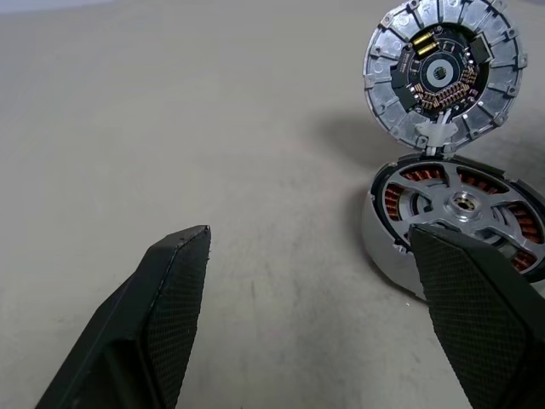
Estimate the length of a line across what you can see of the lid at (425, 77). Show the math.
True size ≈ 8.4 cm
Endpoints: (364, 77), (521, 77)
Apparent size = 521 - 364 = 157 px
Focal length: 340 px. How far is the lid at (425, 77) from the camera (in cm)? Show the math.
Depth = focal length * true size / apparent size = 340 * 8.4 / 157 = 18.2 cm
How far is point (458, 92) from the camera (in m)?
0.20
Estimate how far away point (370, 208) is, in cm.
17.4
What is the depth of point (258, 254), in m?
0.19
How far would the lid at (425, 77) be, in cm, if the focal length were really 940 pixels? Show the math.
Depth = focal length * true size / apparent size = 940 * 8.4 / 157 = 50.3 cm
